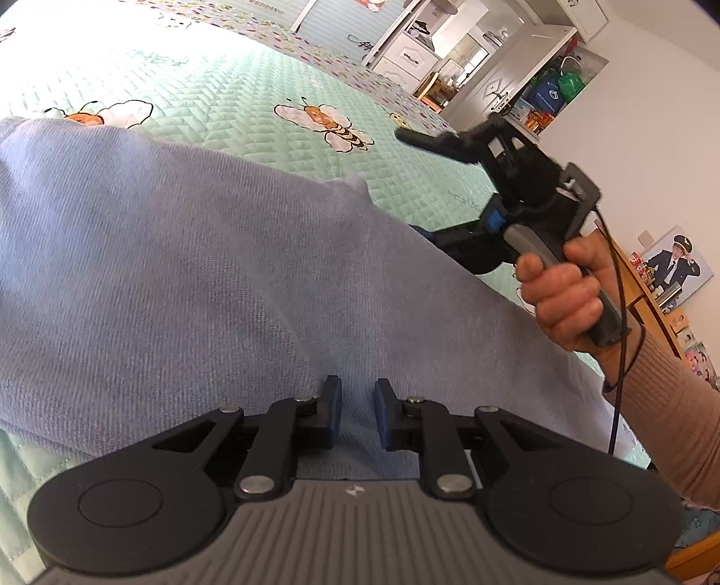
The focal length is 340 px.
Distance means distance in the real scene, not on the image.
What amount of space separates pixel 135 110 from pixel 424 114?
116.5cm

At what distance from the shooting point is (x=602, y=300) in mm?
212

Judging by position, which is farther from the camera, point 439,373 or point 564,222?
point 564,222

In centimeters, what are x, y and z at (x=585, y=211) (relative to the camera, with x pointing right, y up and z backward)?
(19.1, 7.9, -22.4)

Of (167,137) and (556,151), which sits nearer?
(167,137)

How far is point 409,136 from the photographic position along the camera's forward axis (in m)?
0.204

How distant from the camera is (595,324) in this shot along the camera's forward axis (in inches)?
8.45

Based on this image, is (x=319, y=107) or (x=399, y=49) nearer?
(x=319, y=107)

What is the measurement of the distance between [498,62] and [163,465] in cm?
353.9

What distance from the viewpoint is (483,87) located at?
7.983 ft

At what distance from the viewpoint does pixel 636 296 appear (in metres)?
1.029

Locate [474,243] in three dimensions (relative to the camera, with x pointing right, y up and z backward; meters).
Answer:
(0.105, 0.055, -0.281)

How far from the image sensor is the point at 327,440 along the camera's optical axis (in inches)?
3.74

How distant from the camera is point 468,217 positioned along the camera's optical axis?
19.93 inches

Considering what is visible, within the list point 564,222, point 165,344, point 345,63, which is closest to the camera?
point 165,344

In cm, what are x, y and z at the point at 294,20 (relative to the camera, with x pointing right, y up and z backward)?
(-39.7, 183.9, -156.0)

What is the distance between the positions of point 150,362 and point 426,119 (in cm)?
121.2

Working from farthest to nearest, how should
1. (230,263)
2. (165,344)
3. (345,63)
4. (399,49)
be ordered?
(399,49), (345,63), (230,263), (165,344)

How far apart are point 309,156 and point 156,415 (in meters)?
0.289

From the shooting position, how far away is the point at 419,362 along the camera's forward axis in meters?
0.178

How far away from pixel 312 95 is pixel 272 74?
77 millimetres

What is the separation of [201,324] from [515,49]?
136.47 inches

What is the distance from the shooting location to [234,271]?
142mm
